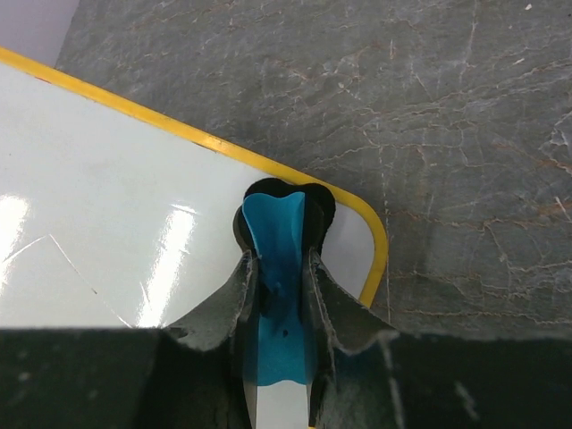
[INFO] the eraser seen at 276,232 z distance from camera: 5 inches
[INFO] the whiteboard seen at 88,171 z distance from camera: 6 inches
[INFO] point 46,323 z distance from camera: 6 inches
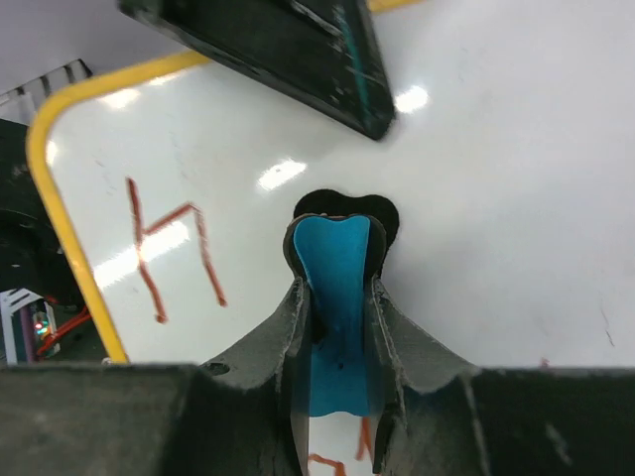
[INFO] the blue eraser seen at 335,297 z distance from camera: 5 inches
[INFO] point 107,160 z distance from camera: 6 inches
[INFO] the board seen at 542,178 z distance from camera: 6 inches
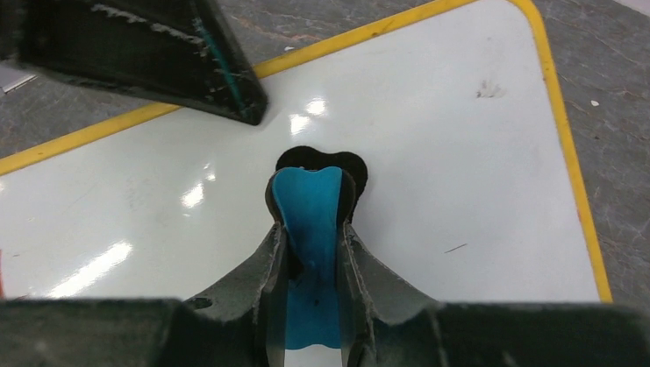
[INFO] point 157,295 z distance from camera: 6 inches
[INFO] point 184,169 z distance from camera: 6 inches
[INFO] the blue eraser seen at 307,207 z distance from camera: 5 inches
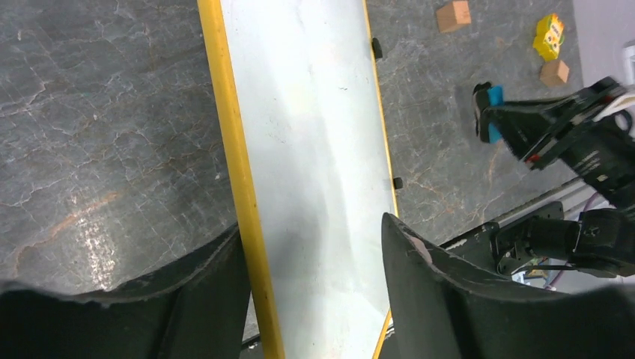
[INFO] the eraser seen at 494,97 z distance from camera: 16 inches
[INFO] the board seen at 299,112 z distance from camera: 6 inches
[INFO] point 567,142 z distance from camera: 13 inches
